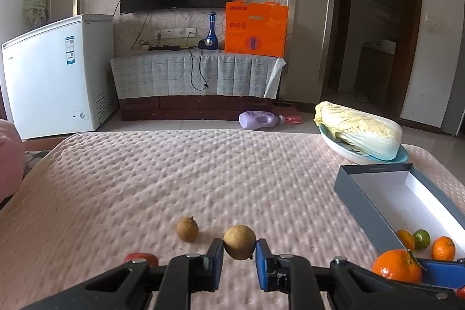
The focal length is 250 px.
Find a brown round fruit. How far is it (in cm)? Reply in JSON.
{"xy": [239, 238], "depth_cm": 15.2}
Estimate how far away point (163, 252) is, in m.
0.246
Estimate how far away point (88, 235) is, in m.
0.249
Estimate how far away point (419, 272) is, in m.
0.124
